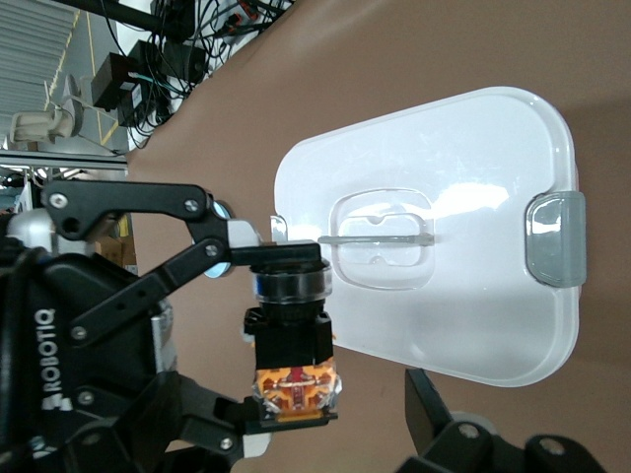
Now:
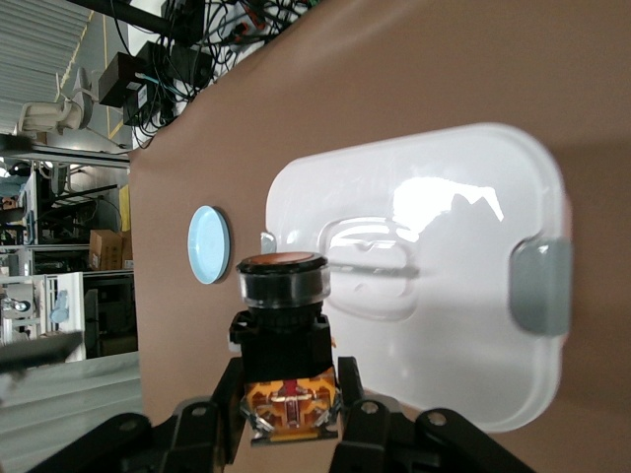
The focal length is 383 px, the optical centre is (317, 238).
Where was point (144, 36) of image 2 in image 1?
[135, 35]
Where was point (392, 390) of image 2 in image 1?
[409, 357]
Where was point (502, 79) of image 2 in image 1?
[501, 49]
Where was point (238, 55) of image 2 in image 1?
[232, 47]
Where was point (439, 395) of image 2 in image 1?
[456, 358]
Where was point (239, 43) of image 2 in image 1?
[233, 34]
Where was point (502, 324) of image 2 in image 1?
[519, 281]
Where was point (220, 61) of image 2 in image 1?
[214, 55]
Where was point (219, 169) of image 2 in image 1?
[219, 163]
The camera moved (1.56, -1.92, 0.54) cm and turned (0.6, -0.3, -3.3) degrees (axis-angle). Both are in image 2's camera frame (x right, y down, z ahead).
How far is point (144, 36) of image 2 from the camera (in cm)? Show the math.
Same point in image 1: (135, 35)
Lens distortion: small
Without the rotation = (135, 35) rotated by (-0.6, 0.3, 3.3) degrees = (150, 31)
Parallax in x = 150 - 144 = 6 px, too small to triangulate
Depth ~ 117.5 cm
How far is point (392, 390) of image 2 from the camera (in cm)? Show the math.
Same point in image 1: (409, 357)
Lens distortion: small
Without the rotation = (409, 357) rotated by (-0.6, 0.3, 3.3) degrees = (404, 367)
Parallax in y = 367 - 390 = -23 px
Pixels from centre = 367 - 238 = 129 px
Depth = (focal length * move down - pixels from centre * move ahead) / parallax = (383 * (-1.92) - 129 * 0.54) / (-23) = (-735.36 - 69.66) / (-23) = -805.02 / (-23) = 35.0 cm
